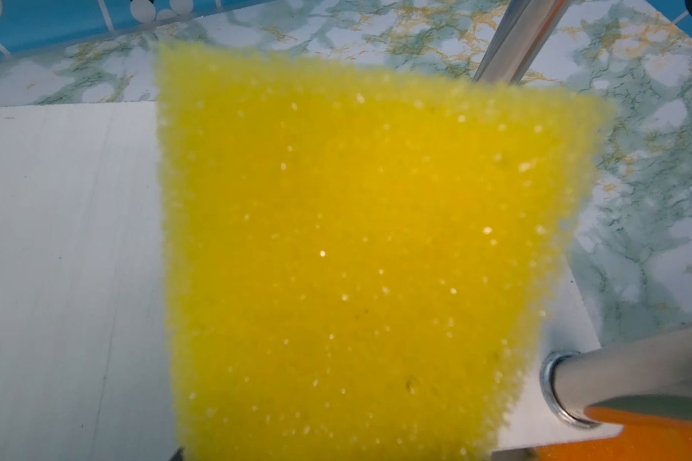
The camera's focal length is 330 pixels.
If you traced a finger across the picture starting from its left side, would it hit the yellow sponge at 370,198 after the shiny metal corner post at 526,28?
[a] no
[b] yes
a
If the wrist camera were remounted upside down, on which side of the gripper would the shiny metal corner post at 526,28 show up in its photos, right or left?
[a] left
[b] right
a
